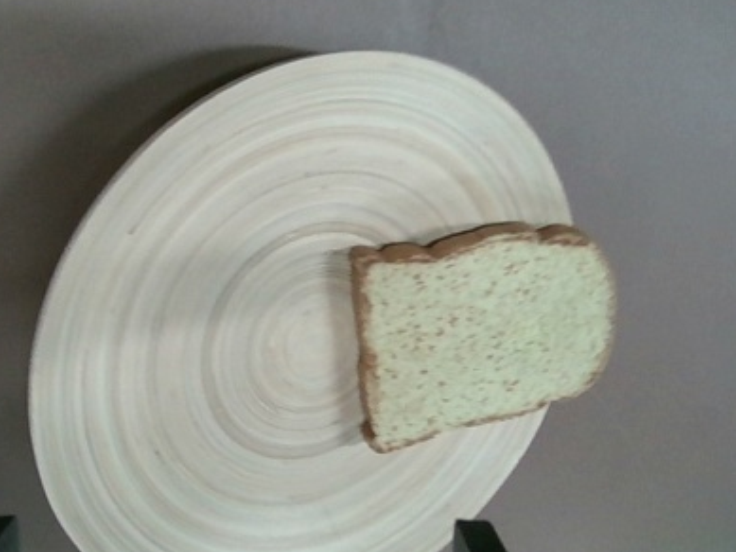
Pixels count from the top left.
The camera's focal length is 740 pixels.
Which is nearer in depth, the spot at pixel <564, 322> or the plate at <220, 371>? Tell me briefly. Should be the plate at <220, 371>.
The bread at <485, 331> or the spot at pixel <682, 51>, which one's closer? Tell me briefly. I'd say the bread at <485, 331>.
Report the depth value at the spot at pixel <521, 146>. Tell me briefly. It's roughly 0.388 m from the lens.
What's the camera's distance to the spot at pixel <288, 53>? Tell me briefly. It's about 0.348 m away.
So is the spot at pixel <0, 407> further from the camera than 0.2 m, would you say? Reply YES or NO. YES
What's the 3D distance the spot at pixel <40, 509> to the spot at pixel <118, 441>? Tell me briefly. Close to 0.065 m.
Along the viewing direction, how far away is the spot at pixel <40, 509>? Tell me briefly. Close to 0.348 m.
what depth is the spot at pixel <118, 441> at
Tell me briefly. Somewhere near 0.329 m.
